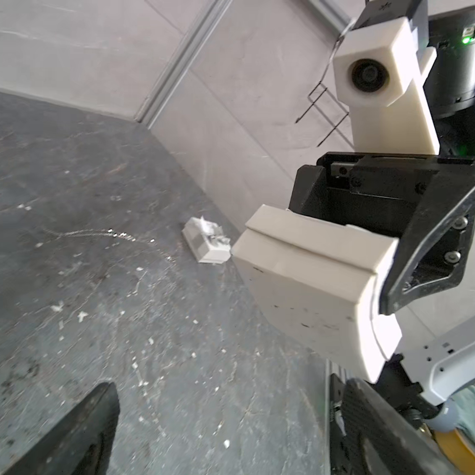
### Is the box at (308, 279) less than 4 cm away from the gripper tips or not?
No.

